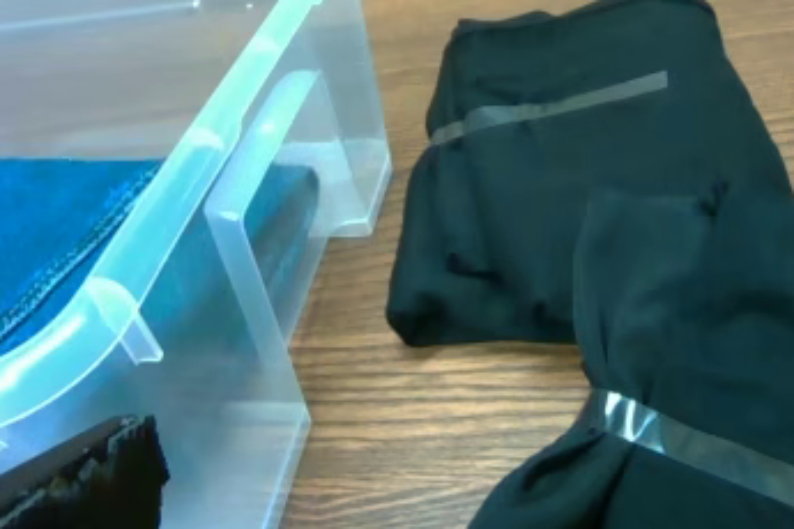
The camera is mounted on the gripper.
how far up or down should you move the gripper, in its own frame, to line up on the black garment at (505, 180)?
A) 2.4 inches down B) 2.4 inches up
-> A
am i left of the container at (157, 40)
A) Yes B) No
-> B
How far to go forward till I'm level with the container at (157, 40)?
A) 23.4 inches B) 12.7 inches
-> B
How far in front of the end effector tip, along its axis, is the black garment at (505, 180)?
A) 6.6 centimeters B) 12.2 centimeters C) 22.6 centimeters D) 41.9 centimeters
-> C
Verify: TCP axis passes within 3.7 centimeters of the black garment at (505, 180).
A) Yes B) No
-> B
